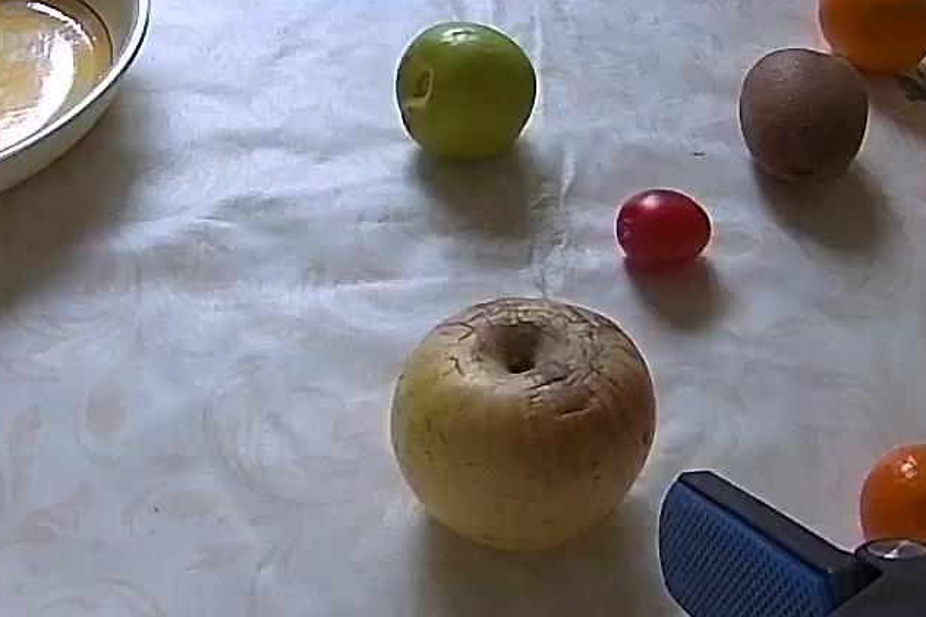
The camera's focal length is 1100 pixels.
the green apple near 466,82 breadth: 51 millimetres
